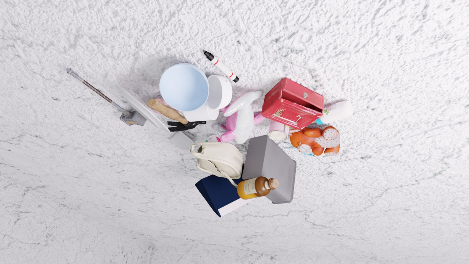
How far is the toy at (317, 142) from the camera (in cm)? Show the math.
Endpoints: (289, 140), (339, 136)
Physical size ≈ 17.4 cm
Apparent size = √((339 - 289)² + (140 - 136)²) = 50 px
Focal length ≈ 340 px
Depth = focal length · physical size / apparent size = 340 · 17.4 / 50 = 118.3 cm
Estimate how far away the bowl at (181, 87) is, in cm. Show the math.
Endpoints: (159, 88), (209, 88)
Physical size ≈ 15.1 cm
Apparent size = 209 - 159 = 50 px
Depth = focal length · physical size / apparent size = 340 · 15.1 / 50 = 102.7 cm
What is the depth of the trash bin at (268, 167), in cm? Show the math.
Endpoints: (268, 137), (269, 199)
Physical size ≈ 24.2 cm
Apparent size = √((269 - 268)² + (199 - 137)²) = 62 px
Depth = focal length · physical size / apparent size = 340 · 24.2 / 62 = 132.7 cm
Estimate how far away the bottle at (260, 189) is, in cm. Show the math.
Endpoints: (237, 191), (278, 182)
Physical size ≈ 14.8 cm
Apparent size = √((278 - 237)² + (191 - 182)²) = 42 px
Depth = focal length · physical size / apparent size = 340 · 14.8 / 42 = 119.8 cm
